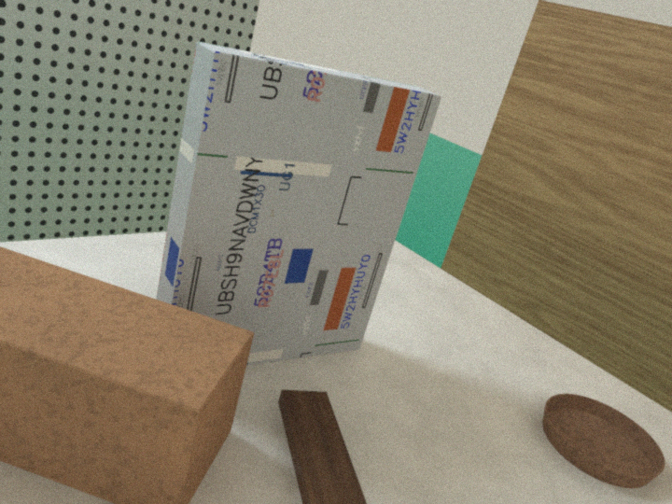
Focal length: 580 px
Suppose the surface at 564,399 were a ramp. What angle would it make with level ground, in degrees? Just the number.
76
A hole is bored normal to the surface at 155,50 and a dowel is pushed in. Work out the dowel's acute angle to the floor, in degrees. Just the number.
0
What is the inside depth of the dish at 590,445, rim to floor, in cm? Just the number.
1
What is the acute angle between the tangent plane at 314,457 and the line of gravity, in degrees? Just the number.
90
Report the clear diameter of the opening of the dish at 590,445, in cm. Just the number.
8
